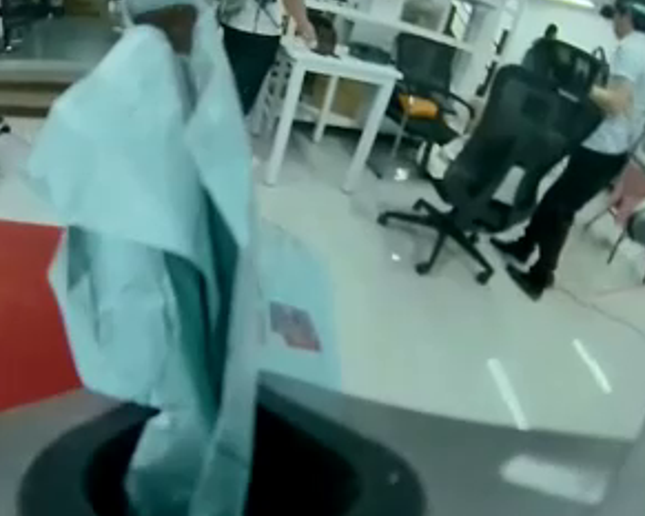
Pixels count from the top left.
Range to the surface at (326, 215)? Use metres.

about 1.85 m

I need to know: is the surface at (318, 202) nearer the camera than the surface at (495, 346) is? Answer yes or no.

no

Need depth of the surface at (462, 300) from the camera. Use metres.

about 1.71 m

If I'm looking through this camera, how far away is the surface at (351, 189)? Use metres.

about 2.10 m

